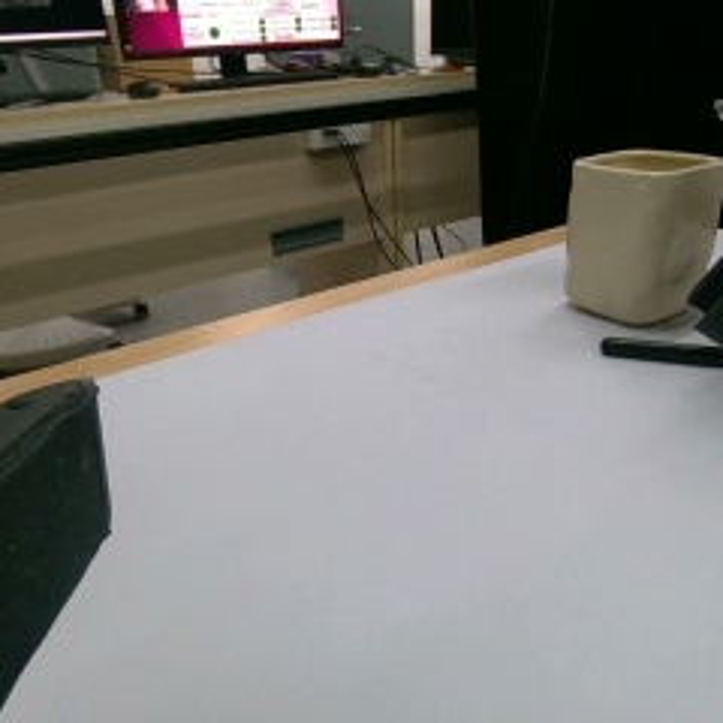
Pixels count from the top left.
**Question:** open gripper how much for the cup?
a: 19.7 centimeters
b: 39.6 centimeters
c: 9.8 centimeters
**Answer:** c

